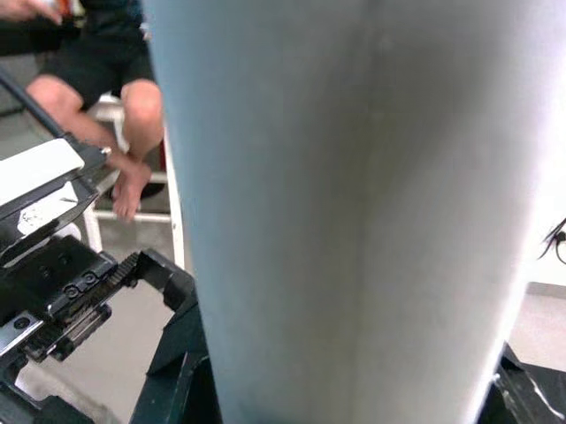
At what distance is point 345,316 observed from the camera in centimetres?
5.4

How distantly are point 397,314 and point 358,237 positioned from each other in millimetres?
14

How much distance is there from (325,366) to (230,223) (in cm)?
2.7

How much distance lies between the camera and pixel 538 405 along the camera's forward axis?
6.4 cm

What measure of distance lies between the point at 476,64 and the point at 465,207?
18 mm

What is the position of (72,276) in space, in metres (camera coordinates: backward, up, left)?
(-0.163, -0.030, 0.096)

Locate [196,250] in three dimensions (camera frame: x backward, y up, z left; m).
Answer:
(-0.061, -0.007, 0.015)

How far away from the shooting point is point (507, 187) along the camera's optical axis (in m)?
0.049

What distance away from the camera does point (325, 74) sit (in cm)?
4.4

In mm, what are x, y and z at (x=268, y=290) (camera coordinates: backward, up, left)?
(-55, -12, 2)

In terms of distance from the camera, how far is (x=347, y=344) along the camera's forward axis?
0.181 feet

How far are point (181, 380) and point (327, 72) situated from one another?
57 millimetres

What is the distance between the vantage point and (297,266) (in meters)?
0.052

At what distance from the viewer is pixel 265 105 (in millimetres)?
46

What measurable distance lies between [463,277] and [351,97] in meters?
0.031

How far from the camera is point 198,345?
6.9cm

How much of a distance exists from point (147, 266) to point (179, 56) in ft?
0.533

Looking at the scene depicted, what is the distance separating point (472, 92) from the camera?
4.5cm
